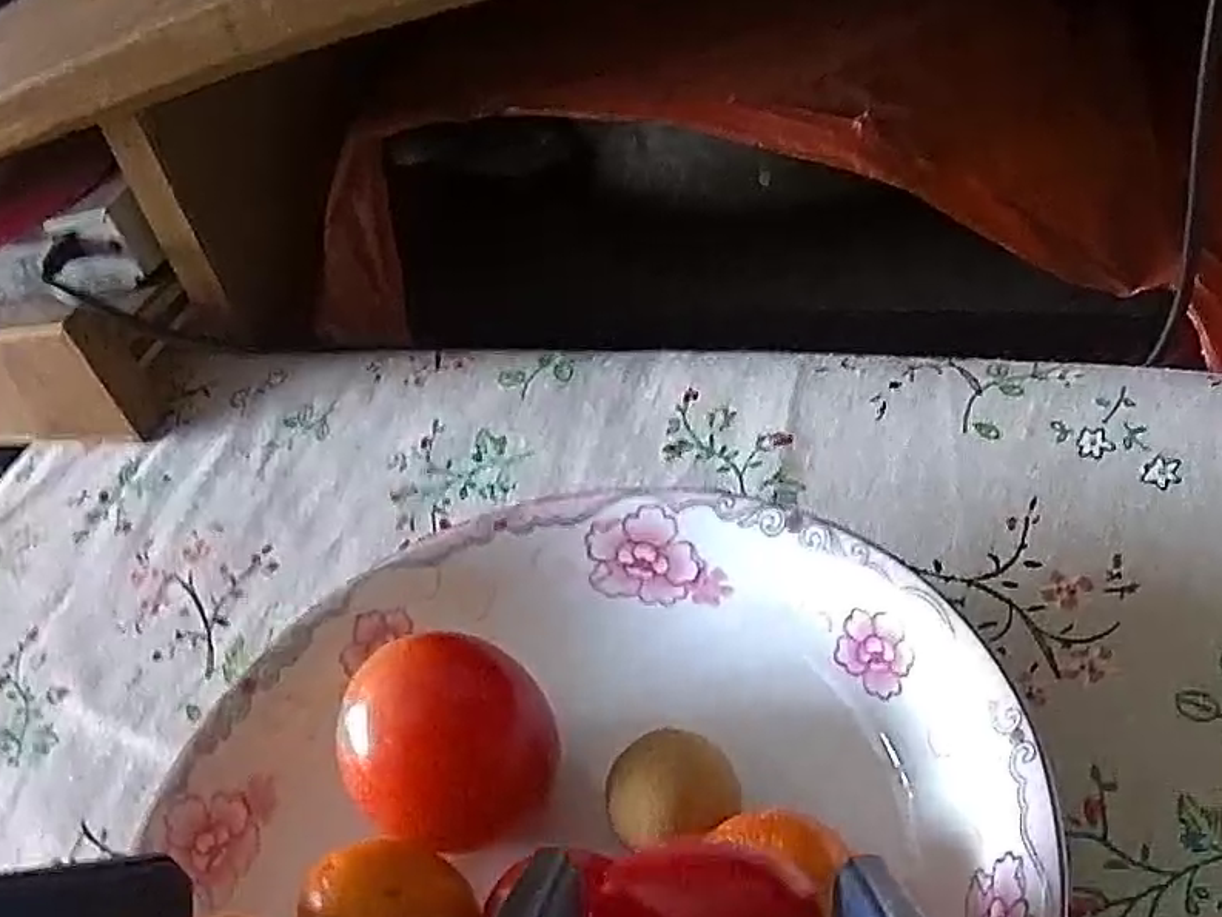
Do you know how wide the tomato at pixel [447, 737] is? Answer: 4.3 centimeters.
